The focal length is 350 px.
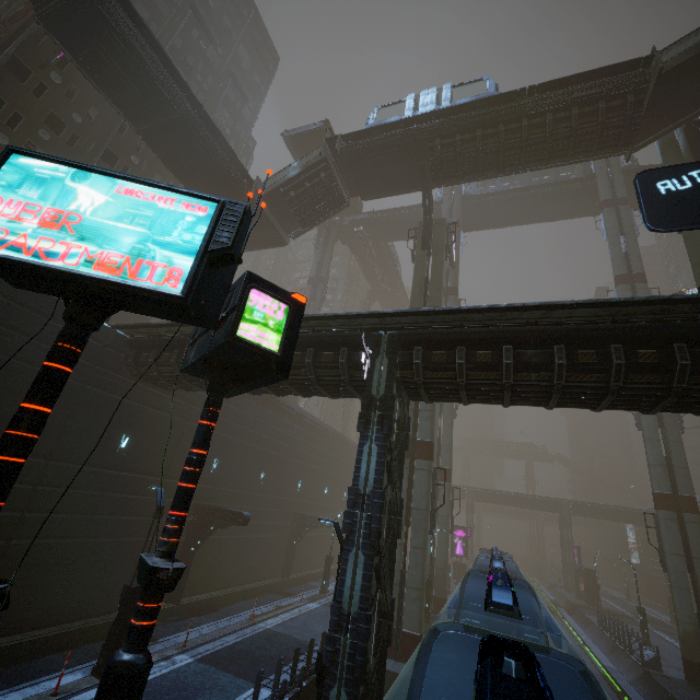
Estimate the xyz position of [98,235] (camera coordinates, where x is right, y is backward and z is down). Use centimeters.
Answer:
(-276, -385, -126)

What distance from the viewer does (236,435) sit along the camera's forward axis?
24.0 m

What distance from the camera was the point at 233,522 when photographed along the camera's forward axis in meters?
19.2

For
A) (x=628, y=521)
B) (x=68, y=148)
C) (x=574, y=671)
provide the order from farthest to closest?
(x=628, y=521)
(x=68, y=148)
(x=574, y=671)

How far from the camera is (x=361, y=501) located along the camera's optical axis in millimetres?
10398

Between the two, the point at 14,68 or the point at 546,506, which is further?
the point at 546,506

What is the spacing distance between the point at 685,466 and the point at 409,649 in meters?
22.2

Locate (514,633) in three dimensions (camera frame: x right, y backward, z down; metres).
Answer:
(4.40, -9.36, 7.59)

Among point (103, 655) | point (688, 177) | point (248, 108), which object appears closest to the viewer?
point (688, 177)

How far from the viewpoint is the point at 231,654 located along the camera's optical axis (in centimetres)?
1415

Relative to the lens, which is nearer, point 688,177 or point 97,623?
point 688,177

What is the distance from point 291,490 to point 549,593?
137ft

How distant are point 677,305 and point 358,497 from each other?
9.97 meters

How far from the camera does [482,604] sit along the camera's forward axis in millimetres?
10992

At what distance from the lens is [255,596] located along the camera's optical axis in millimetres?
22375

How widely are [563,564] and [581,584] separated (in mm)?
8494

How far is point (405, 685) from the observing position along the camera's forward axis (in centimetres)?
1408

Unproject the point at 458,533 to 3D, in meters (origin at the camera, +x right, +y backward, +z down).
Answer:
(12.93, -41.59, 21.77)

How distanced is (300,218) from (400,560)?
24.0 m

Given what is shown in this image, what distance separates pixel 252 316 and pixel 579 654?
3571 centimetres

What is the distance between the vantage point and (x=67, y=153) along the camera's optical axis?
80.9 feet

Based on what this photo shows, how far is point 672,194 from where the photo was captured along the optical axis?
8.32 meters
